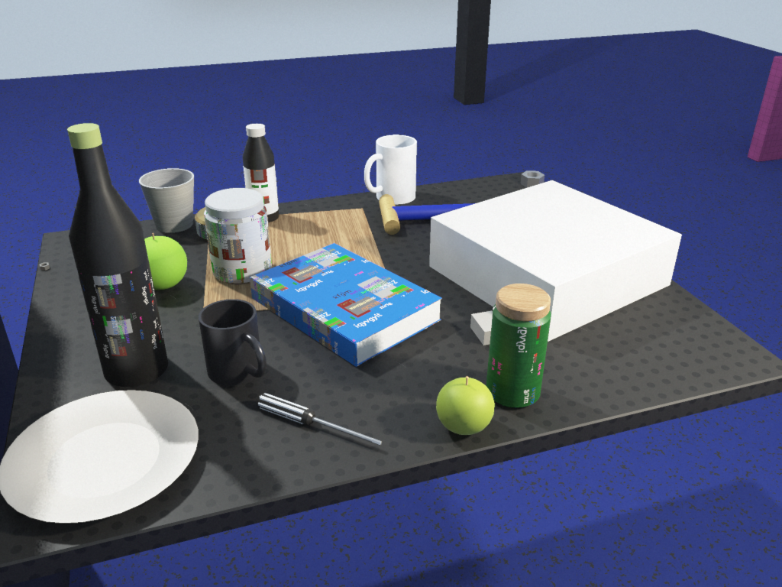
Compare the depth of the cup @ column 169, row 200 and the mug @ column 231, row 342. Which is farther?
The cup.
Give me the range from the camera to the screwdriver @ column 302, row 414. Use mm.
785mm.
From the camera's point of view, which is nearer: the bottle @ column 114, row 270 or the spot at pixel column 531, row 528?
The bottle @ column 114, row 270.
